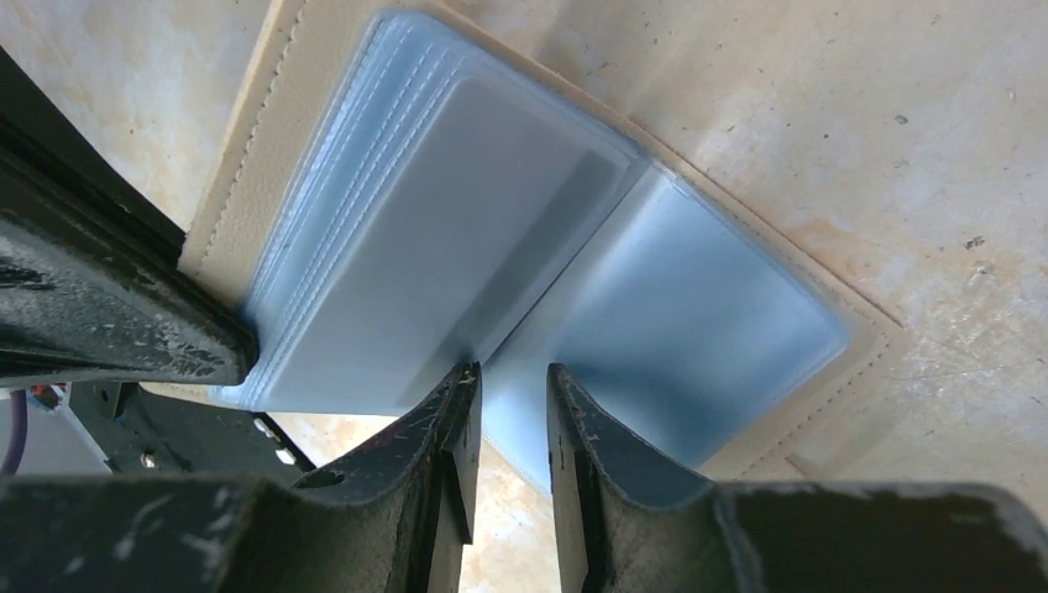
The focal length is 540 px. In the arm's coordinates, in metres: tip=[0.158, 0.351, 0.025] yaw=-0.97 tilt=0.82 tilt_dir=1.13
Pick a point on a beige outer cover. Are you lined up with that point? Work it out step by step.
Beige outer cover: pixel (310, 30)
Spot straight below the gripper: (522, 367)
Offset right in the image: about -0.005 m
Offset up in the image: about 0.075 m
Image right, in the arm's axes = (cos(yaw), sin(yaw)) = (cos(-0.97), sin(-0.97)) = (0.565, -0.825)
Image up, in the arm's axes = (-sin(yaw), cos(yaw)) = (0.825, 0.565)
Move = offset right * image right + offset up * image up = -0.005 * (0.565, -0.825) + 0.075 * (0.825, 0.565) = (0.059, 0.046) m
Target = tip + move = (0.158, 0.351) + (0.059, 0.046) = (0.217, 0.397) m
Distance to move = sqrt(0.059^2 + 0.046^2) = 0.075 m
Lined up (within 0.02 m)? 0.075 >= 0.02, so no
